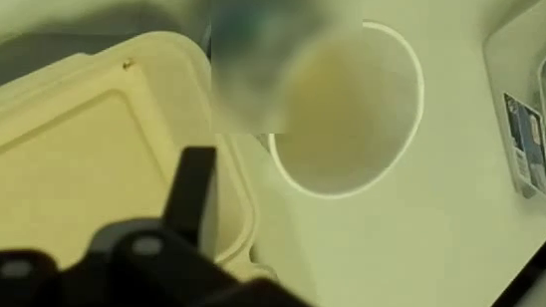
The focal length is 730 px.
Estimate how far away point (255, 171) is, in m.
0.465
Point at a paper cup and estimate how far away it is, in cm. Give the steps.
Position in the image: (355, 74)
Endpoints: (325, 197), (373, 22)
Size in pixels = sqrt((373 - 325)**2 + (197 - 22)**2) = 181 px
Real size ~ 8.9 cm
Distance from the camera = focal length * real size / size in pixels = 730 * 8.9 / 181 = 35.9 cm
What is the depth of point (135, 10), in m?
0.394
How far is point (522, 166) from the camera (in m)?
0.559
